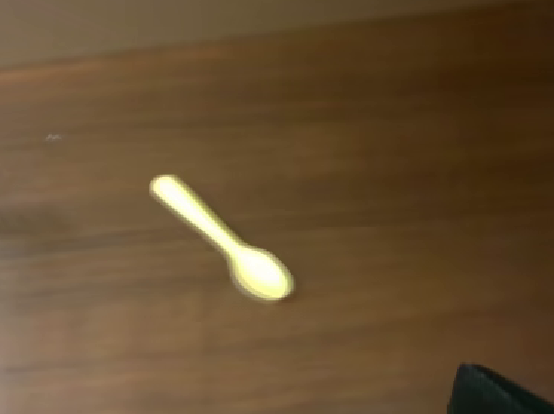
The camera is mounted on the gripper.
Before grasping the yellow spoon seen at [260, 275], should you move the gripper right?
Yes.
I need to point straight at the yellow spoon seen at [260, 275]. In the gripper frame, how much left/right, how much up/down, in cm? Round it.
4 cm to the right, 15 cm down.
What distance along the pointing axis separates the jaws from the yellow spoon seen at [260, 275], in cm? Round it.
27 cm.
